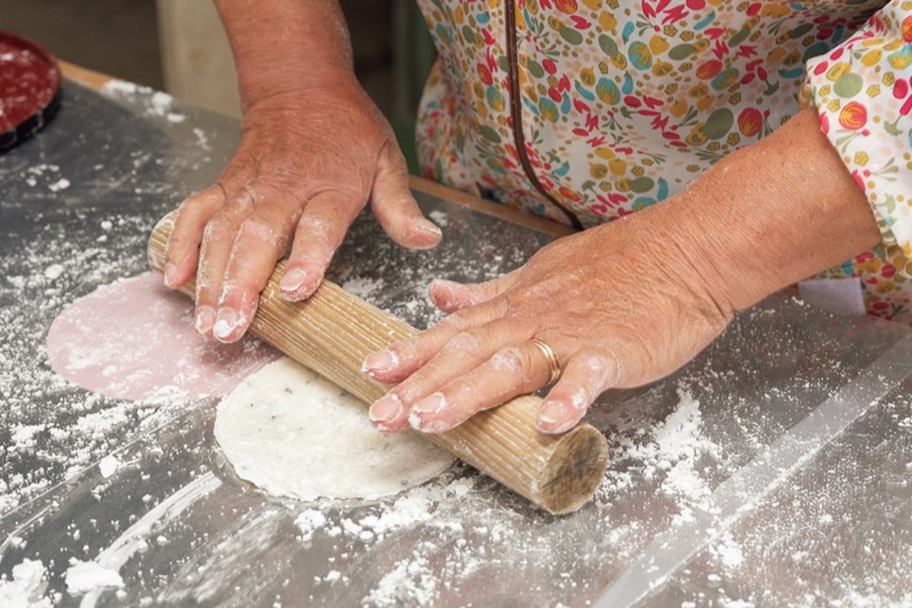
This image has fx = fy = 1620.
### Give the depth of the flour-dusted rolling pin at (x=473, y=441) relative to the camera.
A. 268.6 centimetres
B. 135.8 centimetres
C. 68.7 centimetres
C. 68.7 centimetres

### Guess how far point (x=797, y=431) is from the lens.
A. 138.5 centimetres
B. 38.4 centimetres
C. 73.0 centimetres
C. 73.0 centimetres

### What's the depth to the thin dough disc at (x=315, y=439)?
A. 25.1 centimetres
B. 124.4 centimetres
C. 73.0 centimetres
D. 42.8 centimetres
C. 73.0 centimetres

### From the camera's viewpoint, is point (x=568, y=201) closer in than point (x=846, y=419)?
A. No
B. Yes
A. No

### Depth to point (x=522, y=324), please.
A. 70.4 centimetres
B. 10.2 centimetres
C. 36.9 centimetres
D. 19.4 centimetres
A. 70.4 centimetres

